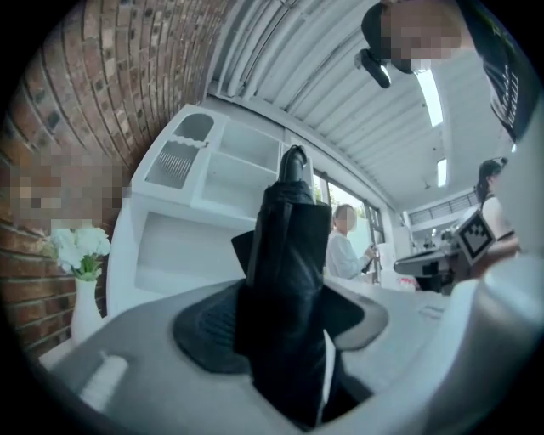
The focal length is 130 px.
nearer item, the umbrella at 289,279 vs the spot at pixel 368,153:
The umbrella at 289,279
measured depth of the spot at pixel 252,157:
1.0 m
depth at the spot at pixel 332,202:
2.1 m
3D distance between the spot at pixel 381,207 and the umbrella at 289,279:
4.3 m
